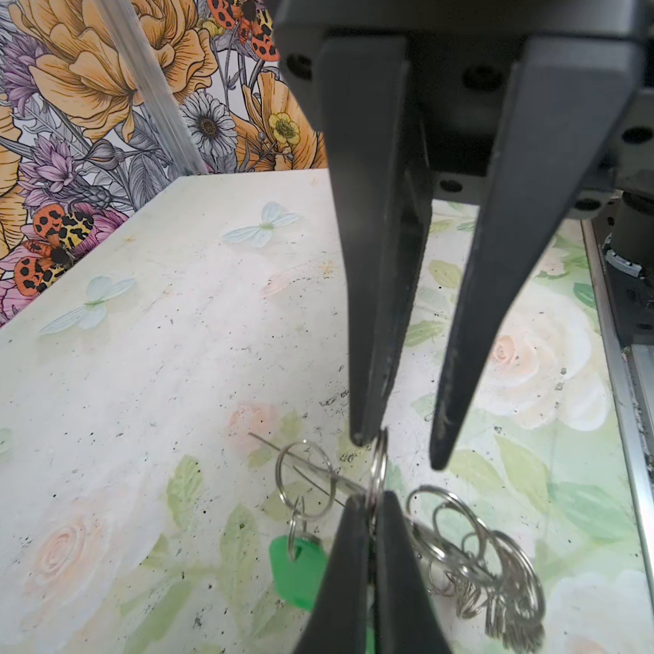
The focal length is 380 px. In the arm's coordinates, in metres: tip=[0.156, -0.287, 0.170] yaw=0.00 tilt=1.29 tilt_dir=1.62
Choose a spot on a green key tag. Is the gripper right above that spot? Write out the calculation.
Green key tag: pixel (297, 576)
Where the gripper would land: (429, 641)
Offset right in the picture ≈ -0.081 m
Offset up in the picture ≈ 0.032 m
Picture right, in the arm's axes = (cos(yaw), sin(yaw)) = (cos(0.00), sin(0.00)) = (1.000, 0.000)
Picture up, in the arm's axes = (-sin(yaw), cos(yaw)) = (0.000, 1.000)
Move = offset right × picture right + offset up × picture up = -0.081 × (1.000, 0.000) + 0.032 × (0.000, 1.000) = (-0.081, 0.032) m
New position = tip + move = (0.156, -0.287) + (-0.081, 0.032) = (0.075, -0.255) m
Length of the move = √((-0.081)² + 0.032²) = 0.087 m
Lined up (within 0.02 m)? 0.087 ≥ 0.02, so no
